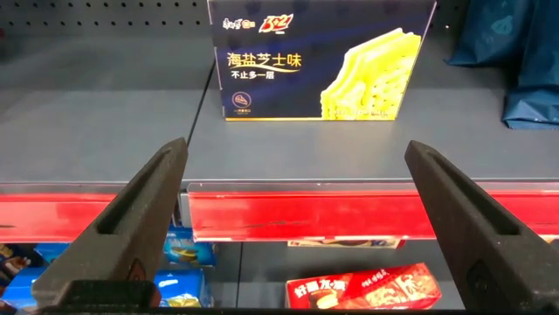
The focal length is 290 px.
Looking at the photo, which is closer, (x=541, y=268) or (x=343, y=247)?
(x=541, y=268)

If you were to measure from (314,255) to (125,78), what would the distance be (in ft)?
1.651

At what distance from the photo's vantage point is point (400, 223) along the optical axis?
0.233m

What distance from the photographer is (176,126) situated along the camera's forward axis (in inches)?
10.73

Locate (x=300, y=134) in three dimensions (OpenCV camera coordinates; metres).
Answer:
(0.021, -0.023, 0.268)

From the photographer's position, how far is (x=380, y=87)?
26.1 centimetres

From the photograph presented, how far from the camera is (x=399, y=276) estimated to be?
491mm

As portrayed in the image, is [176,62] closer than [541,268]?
No

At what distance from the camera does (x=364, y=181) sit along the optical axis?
0.227 meters

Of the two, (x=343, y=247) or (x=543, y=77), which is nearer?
(x=543, y=77)

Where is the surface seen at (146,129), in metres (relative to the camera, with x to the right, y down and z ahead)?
(-0.125, -0.028, 0.269)

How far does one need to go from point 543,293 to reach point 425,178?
0.053 m

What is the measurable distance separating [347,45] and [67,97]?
0.291 m

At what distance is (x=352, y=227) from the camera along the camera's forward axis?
23.4cm

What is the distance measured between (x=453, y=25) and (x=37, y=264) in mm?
869

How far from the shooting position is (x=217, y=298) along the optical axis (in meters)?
0.578

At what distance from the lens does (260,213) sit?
0.744 ft

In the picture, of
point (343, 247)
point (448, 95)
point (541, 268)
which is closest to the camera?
point (541, 268)

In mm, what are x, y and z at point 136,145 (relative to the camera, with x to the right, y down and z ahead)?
(-125, -12, 251)

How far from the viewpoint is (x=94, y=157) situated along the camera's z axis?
0.787 feet

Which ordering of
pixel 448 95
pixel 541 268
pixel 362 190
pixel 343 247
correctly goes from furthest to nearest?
pixel 343 247 > pixel 448 95 > pixel 362 190 > pixel 541 268

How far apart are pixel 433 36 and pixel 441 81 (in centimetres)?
14.6

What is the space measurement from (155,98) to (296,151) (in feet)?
0.550
